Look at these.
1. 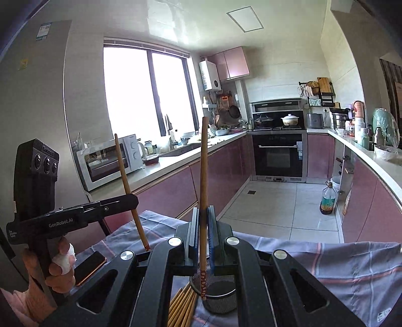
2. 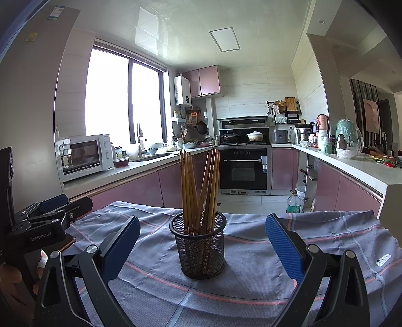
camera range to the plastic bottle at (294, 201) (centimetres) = 144.4
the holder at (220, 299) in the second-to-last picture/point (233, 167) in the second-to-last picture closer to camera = holder at (220, 299) in the second-to-last picture
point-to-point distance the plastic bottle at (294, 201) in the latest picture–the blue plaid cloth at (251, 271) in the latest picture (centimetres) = 153.9
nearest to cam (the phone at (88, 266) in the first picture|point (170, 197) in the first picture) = phone at (88, 266) in the first picture
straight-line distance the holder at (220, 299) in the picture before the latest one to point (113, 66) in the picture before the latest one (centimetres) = 187.8
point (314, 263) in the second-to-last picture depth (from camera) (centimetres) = 23.2
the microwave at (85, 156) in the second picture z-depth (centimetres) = 76.0
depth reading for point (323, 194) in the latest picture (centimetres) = 85.9
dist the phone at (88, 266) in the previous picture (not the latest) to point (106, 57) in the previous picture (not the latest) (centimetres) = 175.8
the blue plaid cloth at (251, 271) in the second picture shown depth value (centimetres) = 21.6
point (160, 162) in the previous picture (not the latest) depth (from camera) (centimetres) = 114.6
